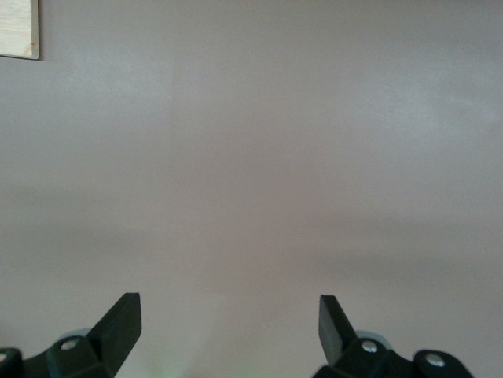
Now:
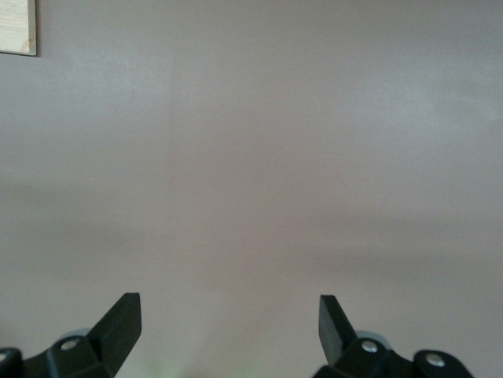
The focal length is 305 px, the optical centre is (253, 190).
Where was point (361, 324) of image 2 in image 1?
[361, 325]
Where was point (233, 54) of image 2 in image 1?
[234, 57]
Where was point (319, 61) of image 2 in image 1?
[319, 63]
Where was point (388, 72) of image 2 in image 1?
[388, 75]
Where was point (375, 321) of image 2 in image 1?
[375, 322]
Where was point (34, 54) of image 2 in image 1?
[36, 58]
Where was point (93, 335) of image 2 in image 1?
on the gripper
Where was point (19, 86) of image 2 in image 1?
[21, 89]
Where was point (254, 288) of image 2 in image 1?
[255, 290]
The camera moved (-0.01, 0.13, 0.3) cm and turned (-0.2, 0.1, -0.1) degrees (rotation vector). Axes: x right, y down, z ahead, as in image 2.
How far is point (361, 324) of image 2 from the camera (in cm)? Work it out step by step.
In image 1: (361, 325)
Lens distortion: small
Corrected for the turn = (361, 325) rotated by (0.2, -0.1, 0.1) degrees = (360, 324)
Shift in x = 360 − 361 = -1 px, too small to triangulate
Depth by eye ≈ 61.2 cm
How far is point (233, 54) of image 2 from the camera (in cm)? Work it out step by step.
In image 1: (234, 57)
Lens distortion: small
Corrected for the turn = (234, 57) rotated by (0.2, -0.1, 0.1) degrees = (234, 56)
Shift in y = 56 − 54 = 2 px, too small to triangulate
Depth by eye ≈ 52.0 cm
